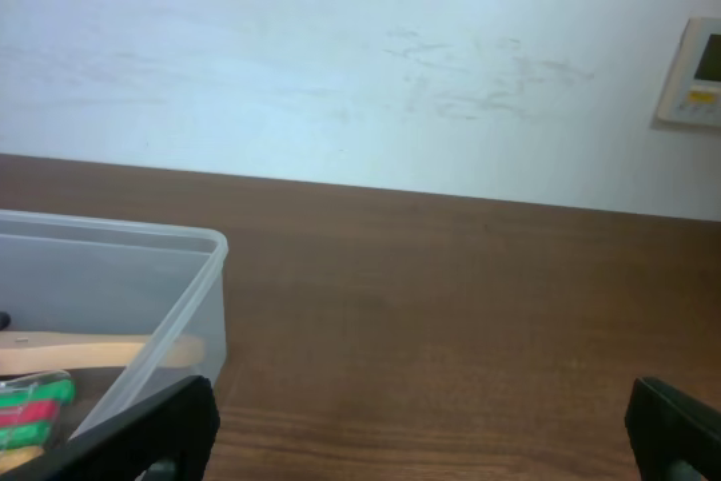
Question: Lateral shift needed to align the end effector with the container located at column 98, row 275?
Answer: 222 millimetres to the left

